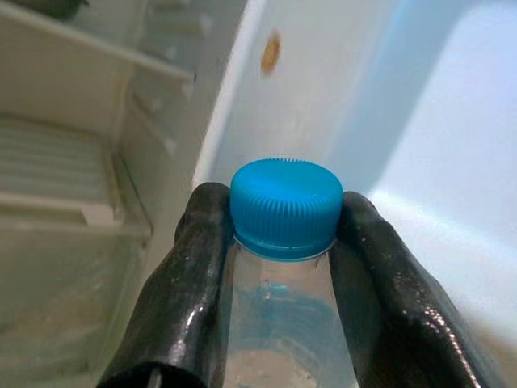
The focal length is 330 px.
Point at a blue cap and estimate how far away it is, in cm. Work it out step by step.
Position in the image: (284, 208)
Edge pixels: (230, 209), (341, 209)
Size in the image = 341 - 230 = 111 px
True size ~ 2.8 cm
Distance = focal length * true size / size in the image = 330 * 2.8 / 111 = 8.3 cm
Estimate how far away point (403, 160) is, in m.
0.155
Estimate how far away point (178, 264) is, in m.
0.063
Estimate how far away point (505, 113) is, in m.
0.131
